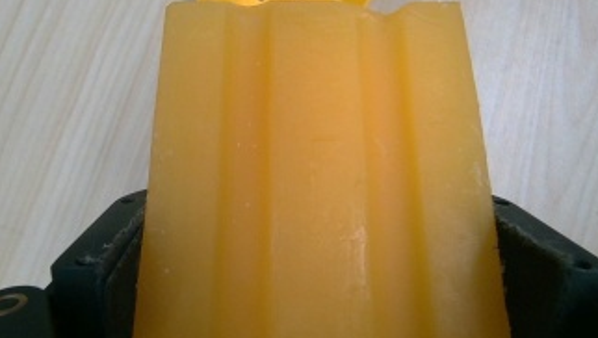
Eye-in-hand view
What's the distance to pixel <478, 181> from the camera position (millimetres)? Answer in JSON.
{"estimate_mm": 80}
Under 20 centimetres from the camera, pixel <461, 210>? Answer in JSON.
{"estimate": true}
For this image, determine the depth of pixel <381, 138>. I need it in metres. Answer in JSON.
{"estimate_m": 0.081}
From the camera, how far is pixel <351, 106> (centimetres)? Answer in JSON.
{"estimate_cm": 8.1}
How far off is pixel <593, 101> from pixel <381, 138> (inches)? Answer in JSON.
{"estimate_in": 7.2}
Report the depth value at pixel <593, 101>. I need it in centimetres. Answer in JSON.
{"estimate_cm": 20.9}
